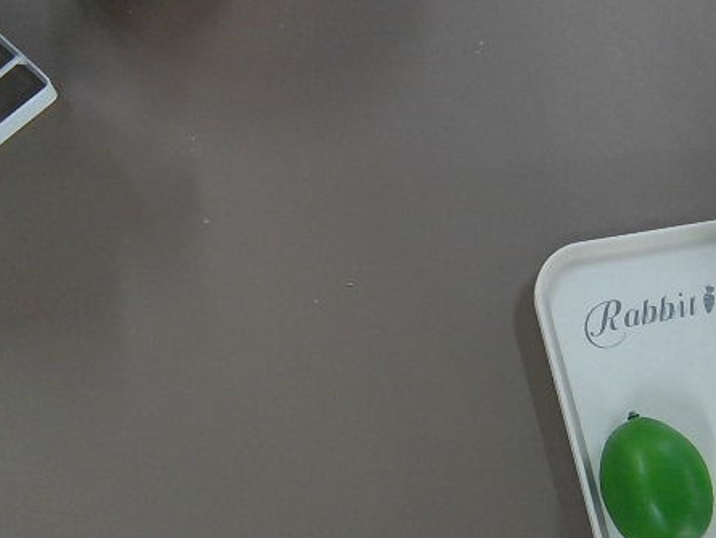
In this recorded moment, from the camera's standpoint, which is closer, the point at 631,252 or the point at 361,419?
the point at 361,419

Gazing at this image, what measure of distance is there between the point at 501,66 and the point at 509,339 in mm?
178

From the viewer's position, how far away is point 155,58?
18.17 inches

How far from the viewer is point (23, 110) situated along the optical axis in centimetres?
43.3

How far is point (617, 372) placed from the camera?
0.43 metres

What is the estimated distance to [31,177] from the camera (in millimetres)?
432

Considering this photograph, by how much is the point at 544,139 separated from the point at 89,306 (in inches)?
11.37

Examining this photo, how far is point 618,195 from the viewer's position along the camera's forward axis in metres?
0.46

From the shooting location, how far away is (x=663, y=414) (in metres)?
0.42

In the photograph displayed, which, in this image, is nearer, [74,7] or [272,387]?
[272,387]

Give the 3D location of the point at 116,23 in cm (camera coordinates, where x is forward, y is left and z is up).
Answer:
(46.6, 14.7, 14.9)

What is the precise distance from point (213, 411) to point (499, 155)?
0.23 metres

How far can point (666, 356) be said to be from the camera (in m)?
0.43

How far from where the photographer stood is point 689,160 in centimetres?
47.6

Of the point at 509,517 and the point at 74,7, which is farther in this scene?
the point at 74,7

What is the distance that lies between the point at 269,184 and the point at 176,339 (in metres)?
0.10

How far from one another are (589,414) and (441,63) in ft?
0.77

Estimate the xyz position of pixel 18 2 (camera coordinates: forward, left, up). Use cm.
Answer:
(46.4, 20.5, 16.1)

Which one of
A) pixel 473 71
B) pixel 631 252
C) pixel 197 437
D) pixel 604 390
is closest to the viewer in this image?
pixel 197 437

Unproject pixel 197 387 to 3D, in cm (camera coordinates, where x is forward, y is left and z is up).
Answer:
(40.4, 8.7, -6.4)

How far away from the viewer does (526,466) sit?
40.8 cm

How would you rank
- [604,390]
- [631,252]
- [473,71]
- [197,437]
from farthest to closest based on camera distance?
[473,71] → [631,252] → [604,390] → [197,437]

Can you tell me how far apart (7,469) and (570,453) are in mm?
300
